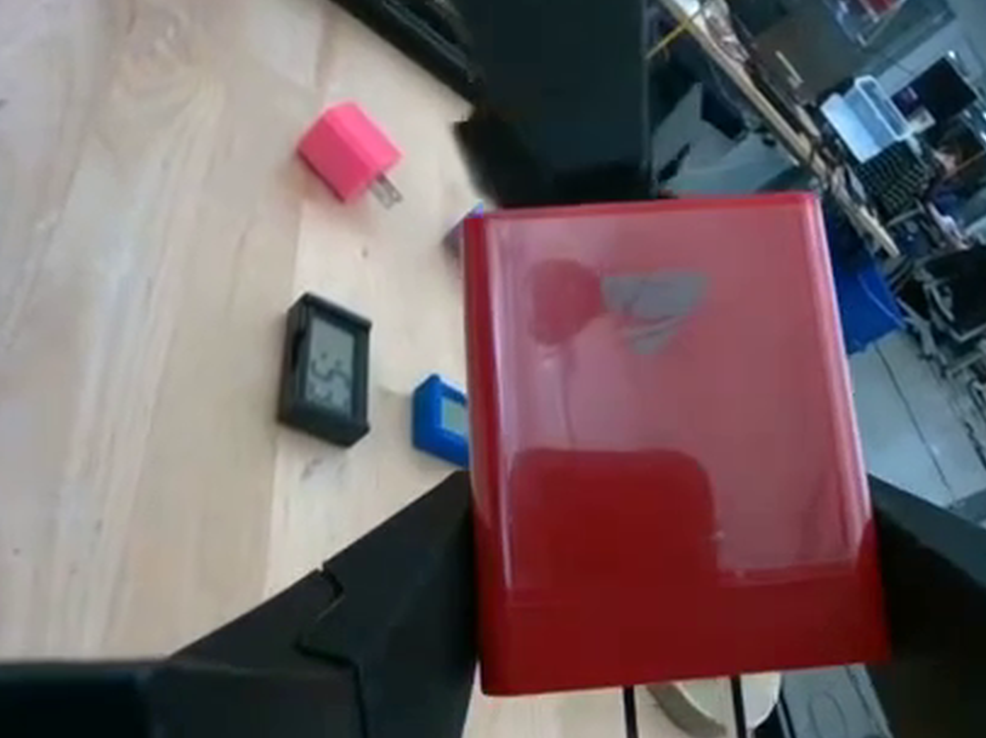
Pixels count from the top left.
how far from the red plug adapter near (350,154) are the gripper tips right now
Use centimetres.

34.5 centimetres

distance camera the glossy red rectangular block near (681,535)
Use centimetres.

8.5 centimetres

